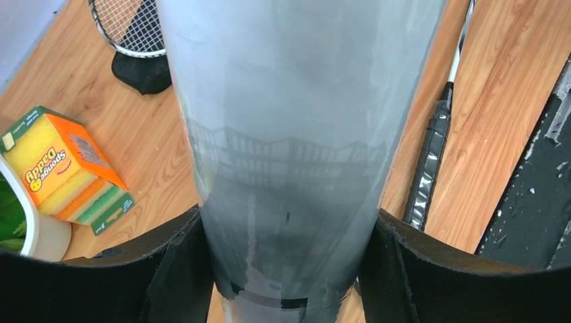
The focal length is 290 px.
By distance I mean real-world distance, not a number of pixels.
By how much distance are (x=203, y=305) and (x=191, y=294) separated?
0.060 ft

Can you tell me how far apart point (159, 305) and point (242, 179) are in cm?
3.9

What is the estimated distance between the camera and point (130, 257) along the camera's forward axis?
6.9cm

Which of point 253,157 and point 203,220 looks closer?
point 253,157

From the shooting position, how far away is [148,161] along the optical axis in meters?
0.401

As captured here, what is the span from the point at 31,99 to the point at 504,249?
0.684m

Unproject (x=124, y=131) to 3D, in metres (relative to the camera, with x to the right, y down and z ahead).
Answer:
(-0.240, -0.047, 0.416)

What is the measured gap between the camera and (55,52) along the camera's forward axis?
46.4 centimetres

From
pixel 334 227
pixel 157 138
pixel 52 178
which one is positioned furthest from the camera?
pixel 157 138

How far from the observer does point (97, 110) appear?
43.0 cm

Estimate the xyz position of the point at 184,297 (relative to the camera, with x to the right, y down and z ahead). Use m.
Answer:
(-0.033, 0.041, 0.090)

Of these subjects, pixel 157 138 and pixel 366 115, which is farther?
pixel 157 138

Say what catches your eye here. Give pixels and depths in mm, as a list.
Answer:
- long white tube (289,121): 60 mm

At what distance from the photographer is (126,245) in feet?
0.266

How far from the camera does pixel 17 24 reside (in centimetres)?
46.3

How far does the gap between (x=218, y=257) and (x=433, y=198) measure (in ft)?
0.998

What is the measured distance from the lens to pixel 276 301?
0.098 meters

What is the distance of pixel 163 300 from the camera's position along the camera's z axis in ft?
0.247
